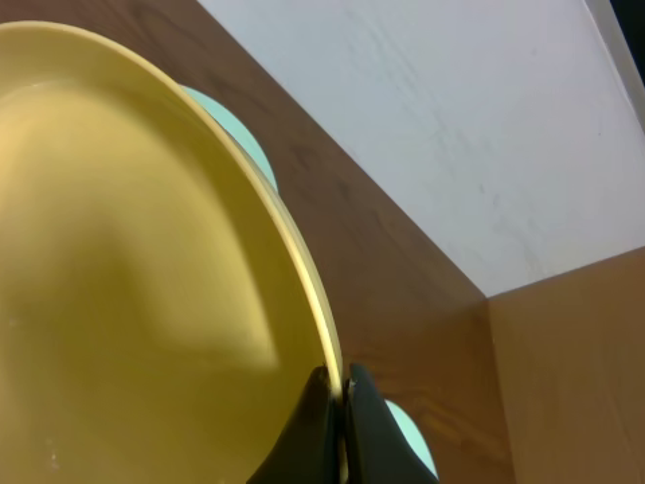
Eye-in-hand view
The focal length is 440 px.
So how far away from us is the pale yellow plate at pixel 78,269 in this picture, in centimeters? Round it. 14
So how far away from us is pixel 347,277 in this picture, in centimeters? Round it. 55
So how far away from us is pixel 75,379 in this picture, in centimeters? Round it. 14
So how far away from us is pixel 143,113 in this picture, in centimeters? Round it. 12
So how far away from us is pixel 581,276 in this picture, in centimeters? Round it. 82
So how far away from us is pixel 472,455 in this picture, in centimeters? Round it. 61
